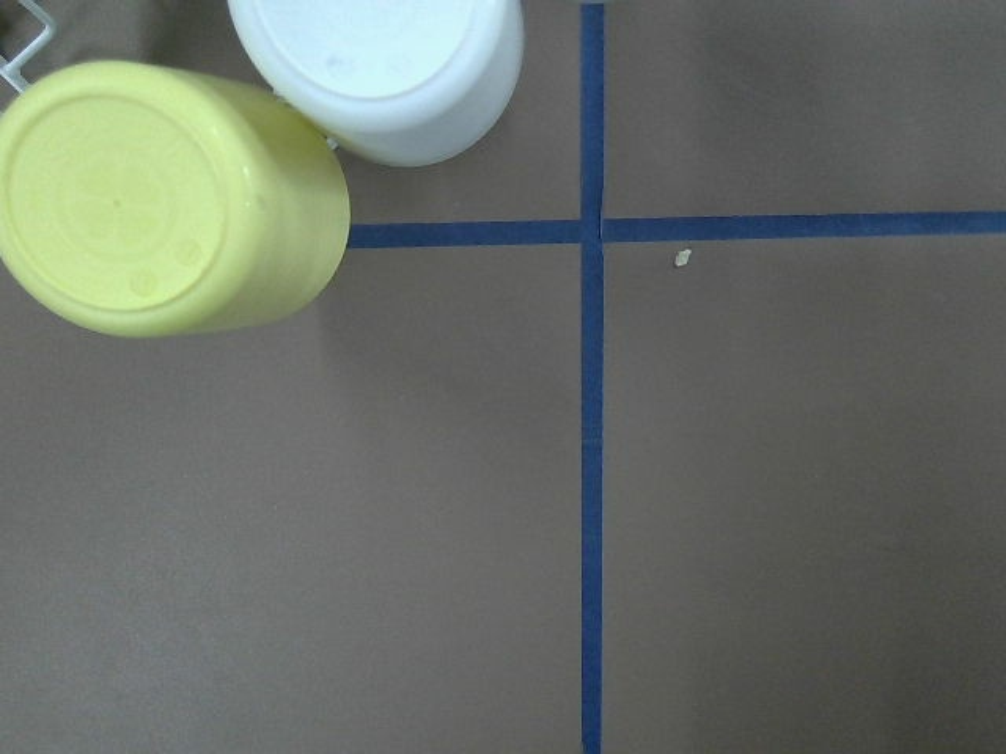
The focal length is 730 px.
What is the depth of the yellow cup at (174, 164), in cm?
15.2
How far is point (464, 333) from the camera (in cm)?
31.8
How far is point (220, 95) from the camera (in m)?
0.16
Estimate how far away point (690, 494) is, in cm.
33.7
